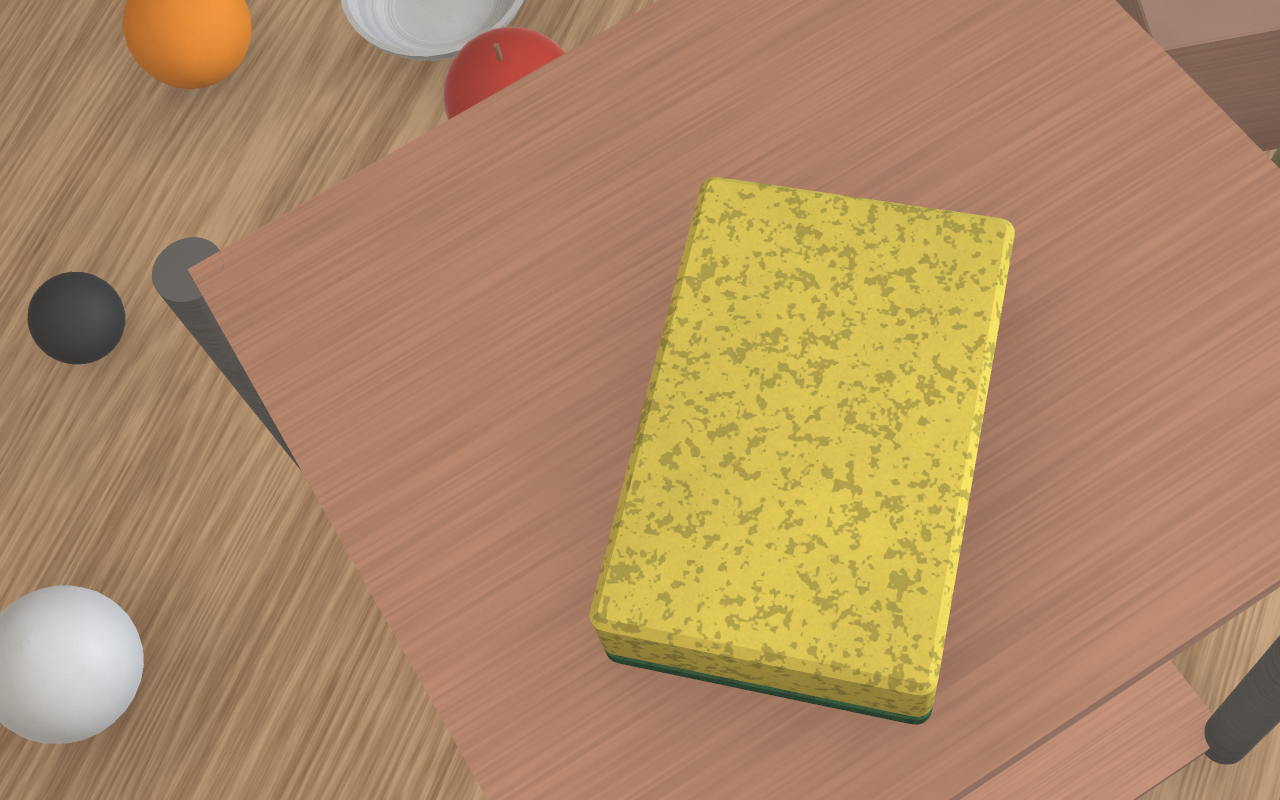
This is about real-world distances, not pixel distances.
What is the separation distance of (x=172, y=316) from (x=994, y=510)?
20.27 inches

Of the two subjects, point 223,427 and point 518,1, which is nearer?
point 223,427

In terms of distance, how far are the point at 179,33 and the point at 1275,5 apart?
0.49 meters

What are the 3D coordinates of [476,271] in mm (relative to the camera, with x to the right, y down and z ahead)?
(-40, -32, 404)

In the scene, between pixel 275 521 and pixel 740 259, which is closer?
pixel 740 259

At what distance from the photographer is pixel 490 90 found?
0.74 meters

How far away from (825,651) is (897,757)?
35mm

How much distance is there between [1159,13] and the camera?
67.1 centimetres

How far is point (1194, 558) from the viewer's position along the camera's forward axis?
354 mm

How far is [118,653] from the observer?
26.04 inches

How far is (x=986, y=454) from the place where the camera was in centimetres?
36.9

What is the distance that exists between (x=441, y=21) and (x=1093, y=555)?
55.7 cm

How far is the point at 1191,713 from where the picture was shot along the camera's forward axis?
2.093 ft

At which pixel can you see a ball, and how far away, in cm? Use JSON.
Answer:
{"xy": [66, 664], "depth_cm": 64.6}

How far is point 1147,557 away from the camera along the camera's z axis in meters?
0.35

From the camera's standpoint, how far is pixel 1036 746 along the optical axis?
1.143 ft

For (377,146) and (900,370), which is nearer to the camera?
(900,370)

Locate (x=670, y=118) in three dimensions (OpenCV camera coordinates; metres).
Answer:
(0.008, -0.071, 0.416)
